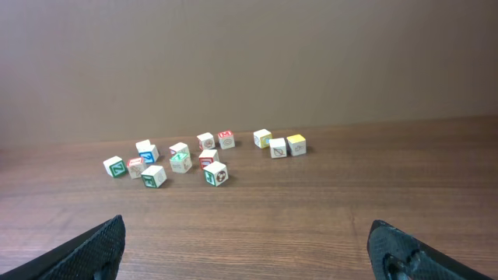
1. Find the left/right offset of the red-faced cube @ column 208, row 156 relative to the tips of the gripper. A rough figure will do.
Left by 3 inches.
2. By how much, and which way, is the pale wooden cube @ column 215, row 170 off to the side of the gripper? A rough figure will do.
Left by 2 inches.
3. What is the depth value of the pale wooden cube @ column 215, row 170? A rough figure will do.
17 inches.
4. Robot self-check: advance 6 inches in gripper direction; still short of the red-faced cube @ column 208, row 156?
Yes.
